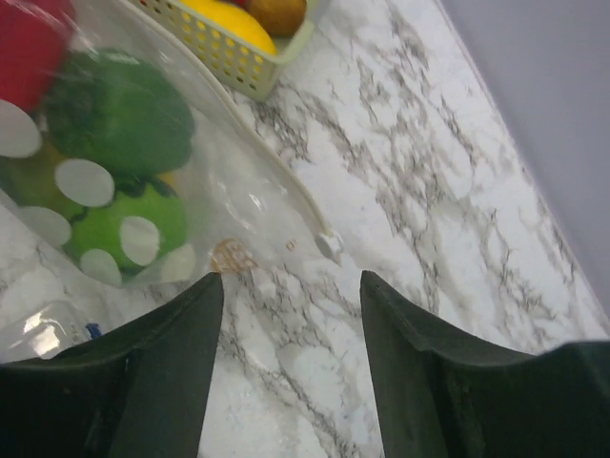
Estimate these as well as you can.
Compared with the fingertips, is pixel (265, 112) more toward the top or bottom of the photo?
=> Pixel (265, 112) is closer to the top edge than the fingertips.
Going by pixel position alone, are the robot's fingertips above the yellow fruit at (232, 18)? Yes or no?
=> No.
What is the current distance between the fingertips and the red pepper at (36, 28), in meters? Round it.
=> About 0.17 meters straight-line.
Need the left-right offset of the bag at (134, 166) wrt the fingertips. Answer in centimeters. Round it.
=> Approximately 9 centimeters left.
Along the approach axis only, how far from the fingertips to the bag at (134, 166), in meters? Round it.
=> 0.08 meters.
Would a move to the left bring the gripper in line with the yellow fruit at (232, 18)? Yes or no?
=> Yes.
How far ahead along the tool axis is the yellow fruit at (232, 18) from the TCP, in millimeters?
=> I'd say 311 millimeters.
